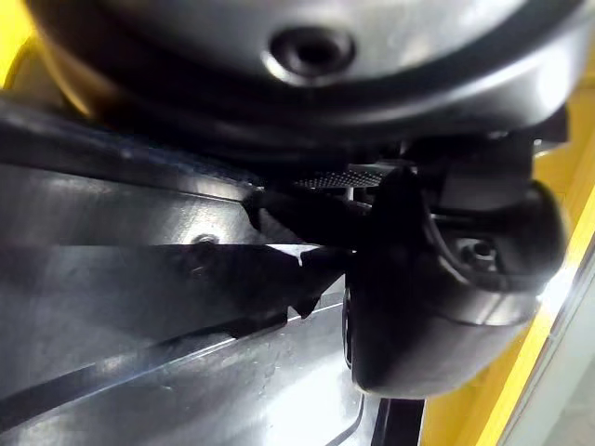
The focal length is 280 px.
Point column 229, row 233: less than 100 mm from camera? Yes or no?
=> Yes.
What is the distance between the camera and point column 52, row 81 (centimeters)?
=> 5.7 cm.
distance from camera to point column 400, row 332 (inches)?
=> 2.5 in.
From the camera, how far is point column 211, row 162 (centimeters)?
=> 6.4 cm.
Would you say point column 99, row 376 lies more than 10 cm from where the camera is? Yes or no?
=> No.
